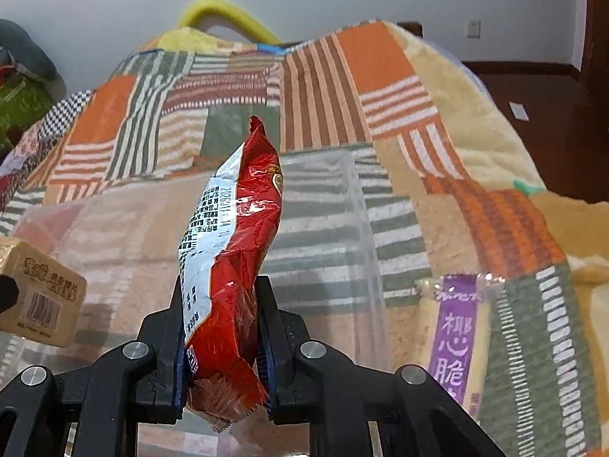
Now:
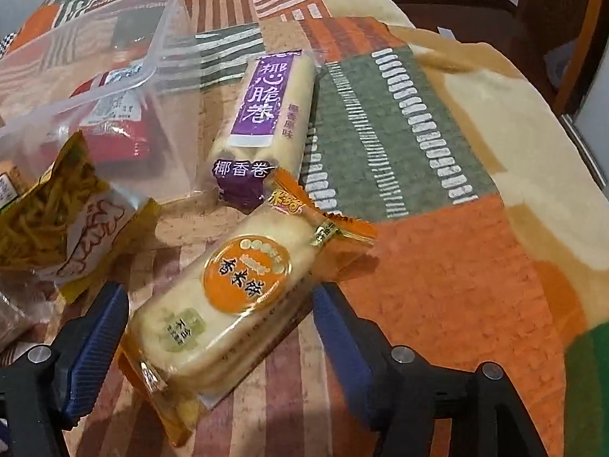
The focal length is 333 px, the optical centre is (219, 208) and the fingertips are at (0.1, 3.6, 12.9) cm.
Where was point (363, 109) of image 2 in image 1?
[522, 358]
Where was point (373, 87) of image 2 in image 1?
[534, 325]
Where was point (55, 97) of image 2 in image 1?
[151, 250]
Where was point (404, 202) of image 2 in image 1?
out of view
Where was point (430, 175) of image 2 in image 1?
[560, 435]
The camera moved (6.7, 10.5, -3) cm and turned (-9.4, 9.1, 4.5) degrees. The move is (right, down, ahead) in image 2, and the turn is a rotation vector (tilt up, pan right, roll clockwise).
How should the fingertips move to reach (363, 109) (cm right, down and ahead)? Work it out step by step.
Same point in image 1: (522, 358)
Lens distortion: too large to triangulate
Depth ≈ 17.4 cm
Right of the camera ≈ 8.3 cm
Down from the camera ≈ -5.7 cm
From the fingertips = (right, down, depth) - fingertips = (8.3, -5.7, 17.4) - (0.1, 3.6, 12.9) = (8.2, -9.3, 4.5) cm
If I closed now, would that point be between the fingertips? no
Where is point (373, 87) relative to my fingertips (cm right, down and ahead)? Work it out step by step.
Same point in image 1: (534, 325)
Lens distortion: too large to triangulate
Depth ≈ 17.9 cm
Right of the camera ≈ 9.5 cm
Down from the camera ≈ -7.4 cm
From the fingertips = (right, down, depth) - fingertips = (9.5, -7.4, 17.9) - (0.1, 3.6, 12.9) = (9.4, -11.0, 5.0) cm
If I closed now, would that point be between the fingertips? no
